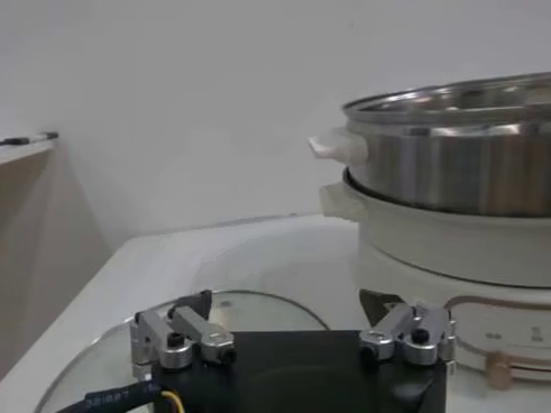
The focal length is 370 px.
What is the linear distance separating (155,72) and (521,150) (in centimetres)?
57.6

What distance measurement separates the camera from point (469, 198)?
0.857 ft

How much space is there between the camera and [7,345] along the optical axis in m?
0.802

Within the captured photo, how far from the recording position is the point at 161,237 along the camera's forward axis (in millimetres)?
707

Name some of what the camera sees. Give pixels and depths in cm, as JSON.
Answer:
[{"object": "steamer", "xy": [488, 170], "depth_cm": 24.8}]

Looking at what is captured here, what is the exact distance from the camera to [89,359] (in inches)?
15.30

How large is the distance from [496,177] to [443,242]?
66 millimetres

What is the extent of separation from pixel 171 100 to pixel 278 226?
11.65 inches

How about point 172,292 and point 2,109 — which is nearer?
point 172,292

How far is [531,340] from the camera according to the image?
27.7cm

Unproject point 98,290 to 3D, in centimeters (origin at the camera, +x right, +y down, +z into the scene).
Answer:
(-26.4, 12.4, 54.0)

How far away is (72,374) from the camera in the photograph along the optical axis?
37.1cm

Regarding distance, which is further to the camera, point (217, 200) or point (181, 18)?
point (217, 200)

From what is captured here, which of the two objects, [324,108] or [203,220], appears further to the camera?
[203,220]

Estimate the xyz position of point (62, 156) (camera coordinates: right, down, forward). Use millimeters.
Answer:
(-399, -93, 677)

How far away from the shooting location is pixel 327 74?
641 millimetres

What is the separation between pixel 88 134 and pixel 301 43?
41.4 centimetres

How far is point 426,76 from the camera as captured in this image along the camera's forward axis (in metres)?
0.643
